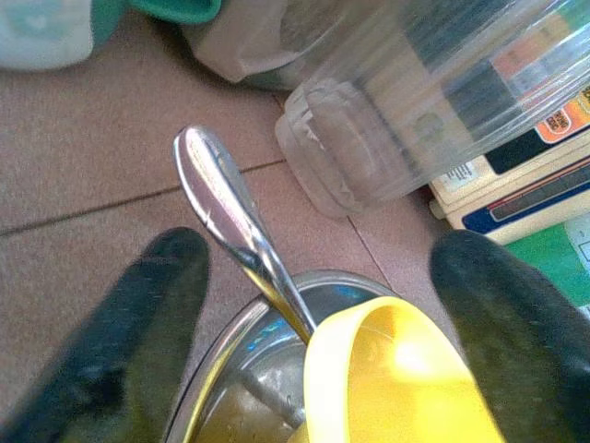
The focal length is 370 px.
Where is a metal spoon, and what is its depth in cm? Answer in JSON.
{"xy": [212, 180], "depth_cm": 10.1}
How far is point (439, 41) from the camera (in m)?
0.15
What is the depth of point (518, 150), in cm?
23.9
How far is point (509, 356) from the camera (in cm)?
6.7
